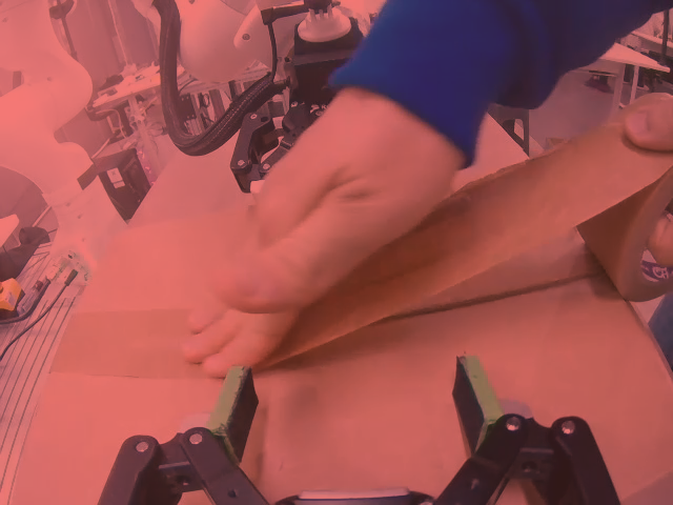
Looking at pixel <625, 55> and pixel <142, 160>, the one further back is pixel <142, 160>.
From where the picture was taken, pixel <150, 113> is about 6 feet away.
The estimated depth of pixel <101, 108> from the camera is 6 feet.
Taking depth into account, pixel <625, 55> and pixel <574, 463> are 7 feet apart.
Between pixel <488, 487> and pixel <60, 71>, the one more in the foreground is pixel <488, 487>.
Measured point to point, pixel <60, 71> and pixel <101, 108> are 5 feet apart.
